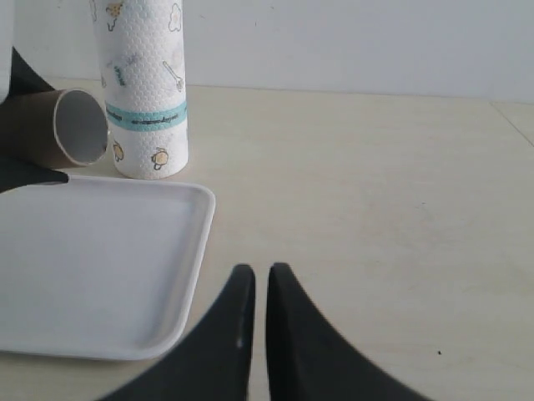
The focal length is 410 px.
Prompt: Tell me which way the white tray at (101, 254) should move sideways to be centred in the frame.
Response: right

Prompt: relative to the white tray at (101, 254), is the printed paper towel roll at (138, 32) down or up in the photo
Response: up

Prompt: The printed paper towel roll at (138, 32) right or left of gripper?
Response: left

